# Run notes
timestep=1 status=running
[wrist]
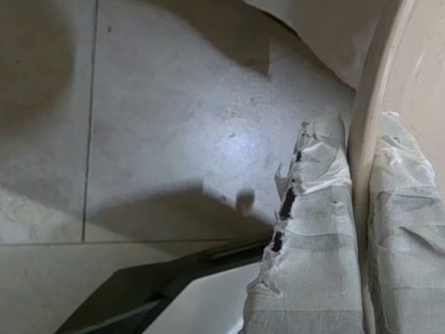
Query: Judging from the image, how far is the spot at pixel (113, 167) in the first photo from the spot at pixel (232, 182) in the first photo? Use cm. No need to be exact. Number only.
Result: 15
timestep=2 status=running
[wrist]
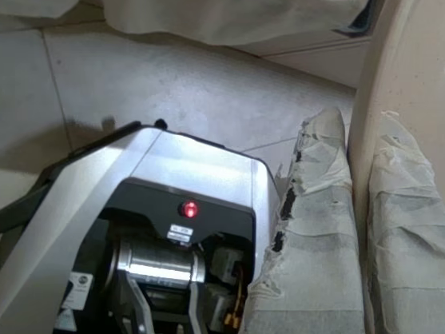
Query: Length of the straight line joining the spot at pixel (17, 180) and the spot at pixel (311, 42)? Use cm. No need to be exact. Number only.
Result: 61
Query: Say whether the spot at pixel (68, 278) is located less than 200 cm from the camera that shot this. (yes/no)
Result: yes
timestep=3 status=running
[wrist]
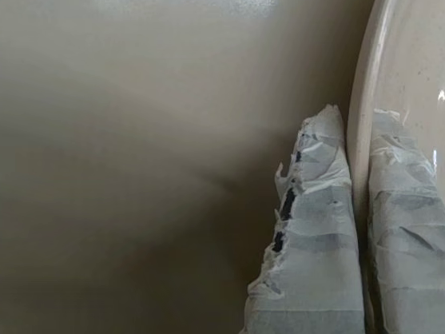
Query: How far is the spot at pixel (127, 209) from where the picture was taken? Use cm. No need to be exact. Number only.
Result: 14
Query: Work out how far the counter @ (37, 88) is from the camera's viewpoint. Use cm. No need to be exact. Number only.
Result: 13
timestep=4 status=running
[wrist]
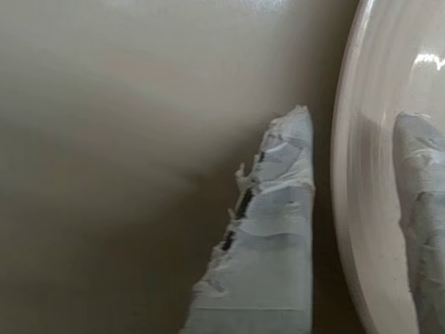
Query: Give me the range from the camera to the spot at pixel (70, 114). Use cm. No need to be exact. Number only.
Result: 13
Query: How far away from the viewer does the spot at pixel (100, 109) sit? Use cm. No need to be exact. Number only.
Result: 13
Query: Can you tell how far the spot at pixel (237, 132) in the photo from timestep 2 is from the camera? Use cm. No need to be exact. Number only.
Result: 120
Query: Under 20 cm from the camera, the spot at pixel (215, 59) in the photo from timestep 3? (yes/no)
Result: yes
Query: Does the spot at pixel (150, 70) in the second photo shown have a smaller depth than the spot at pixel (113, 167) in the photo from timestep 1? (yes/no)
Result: no
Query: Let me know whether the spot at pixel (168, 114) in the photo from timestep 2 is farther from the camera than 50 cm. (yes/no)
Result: yes
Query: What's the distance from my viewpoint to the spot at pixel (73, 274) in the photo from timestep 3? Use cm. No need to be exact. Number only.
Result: 14
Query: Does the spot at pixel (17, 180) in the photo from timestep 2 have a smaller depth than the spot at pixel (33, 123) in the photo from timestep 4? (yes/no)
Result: no
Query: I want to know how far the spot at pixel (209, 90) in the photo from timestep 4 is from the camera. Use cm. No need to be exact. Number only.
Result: 13
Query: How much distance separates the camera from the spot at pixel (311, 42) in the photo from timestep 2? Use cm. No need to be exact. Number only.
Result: 89
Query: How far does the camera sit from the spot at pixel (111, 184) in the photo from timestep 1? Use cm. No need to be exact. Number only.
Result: 67
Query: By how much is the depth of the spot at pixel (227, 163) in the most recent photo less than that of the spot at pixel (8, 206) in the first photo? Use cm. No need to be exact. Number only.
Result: 50
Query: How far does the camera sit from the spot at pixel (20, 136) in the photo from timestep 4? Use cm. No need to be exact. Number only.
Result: 13
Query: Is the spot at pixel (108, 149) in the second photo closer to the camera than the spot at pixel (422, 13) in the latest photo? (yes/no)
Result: no
